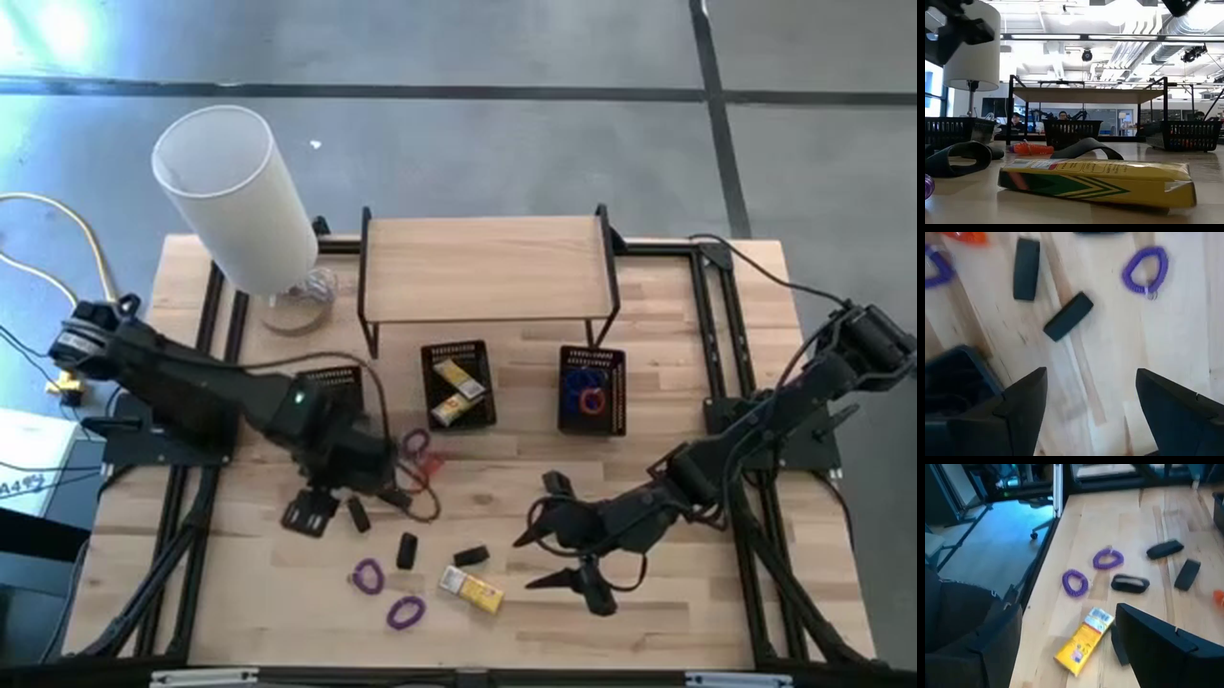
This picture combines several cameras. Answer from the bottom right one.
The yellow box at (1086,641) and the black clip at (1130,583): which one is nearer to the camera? The yellow box, it seems.
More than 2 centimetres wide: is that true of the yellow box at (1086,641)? yes
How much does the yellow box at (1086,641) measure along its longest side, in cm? Approximately 9.6 centimetres.
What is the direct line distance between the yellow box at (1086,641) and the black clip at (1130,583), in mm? That's roughly 118 millimetres.
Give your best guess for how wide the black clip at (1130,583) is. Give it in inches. 1.0 inches
